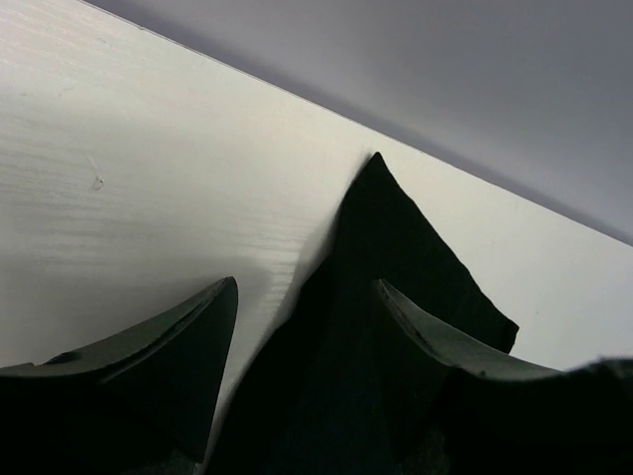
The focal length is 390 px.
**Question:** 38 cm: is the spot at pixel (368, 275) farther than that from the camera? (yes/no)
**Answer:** No.

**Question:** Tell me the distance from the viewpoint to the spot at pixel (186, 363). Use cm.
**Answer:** It's about 9.9 cm away.

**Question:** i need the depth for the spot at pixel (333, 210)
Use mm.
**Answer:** 185 mm.

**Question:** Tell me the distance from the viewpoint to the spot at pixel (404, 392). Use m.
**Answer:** The camera is 0.094 m from the spot at pixel (404, 392).

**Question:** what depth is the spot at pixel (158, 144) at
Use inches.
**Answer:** Somewhere near 5.3 in.

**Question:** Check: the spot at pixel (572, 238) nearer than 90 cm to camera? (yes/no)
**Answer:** Yes.

